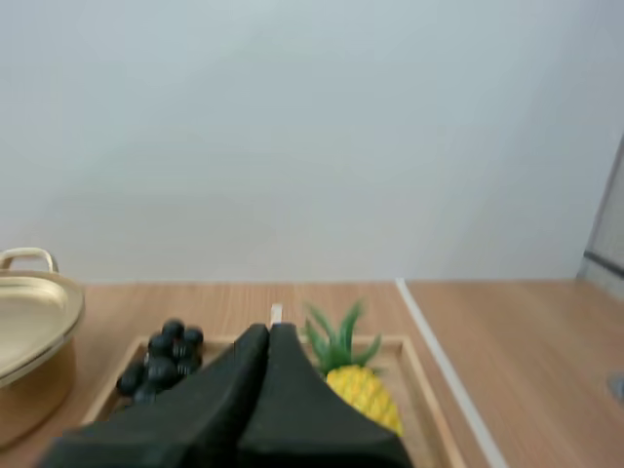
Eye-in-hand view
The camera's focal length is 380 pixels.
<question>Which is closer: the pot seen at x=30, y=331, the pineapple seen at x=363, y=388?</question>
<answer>the pineapple</answer>
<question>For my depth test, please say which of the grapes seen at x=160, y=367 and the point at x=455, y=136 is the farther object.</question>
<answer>the point at x=455, y=136</answer>
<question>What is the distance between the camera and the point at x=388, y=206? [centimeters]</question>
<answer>47.8 centimeters</answer>
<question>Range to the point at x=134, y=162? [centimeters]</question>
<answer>43.9 centimeters</answer>
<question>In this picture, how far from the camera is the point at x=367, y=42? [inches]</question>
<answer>15.8 inches</answer>
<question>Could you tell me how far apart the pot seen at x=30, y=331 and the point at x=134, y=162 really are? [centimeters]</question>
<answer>22.2 centimeters</answer>
